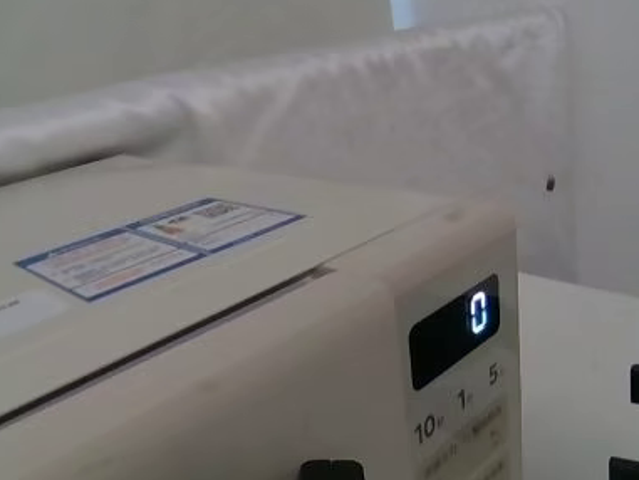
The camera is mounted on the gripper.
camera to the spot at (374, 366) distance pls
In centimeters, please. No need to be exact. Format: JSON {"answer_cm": 20}
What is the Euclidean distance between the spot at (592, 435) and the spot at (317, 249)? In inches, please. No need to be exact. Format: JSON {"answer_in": 14}
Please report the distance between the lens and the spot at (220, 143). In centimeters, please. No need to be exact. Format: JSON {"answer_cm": 50}
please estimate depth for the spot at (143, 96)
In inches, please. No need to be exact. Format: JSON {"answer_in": 18}
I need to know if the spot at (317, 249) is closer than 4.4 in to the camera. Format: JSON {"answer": false}
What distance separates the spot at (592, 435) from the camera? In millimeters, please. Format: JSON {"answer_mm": 470}
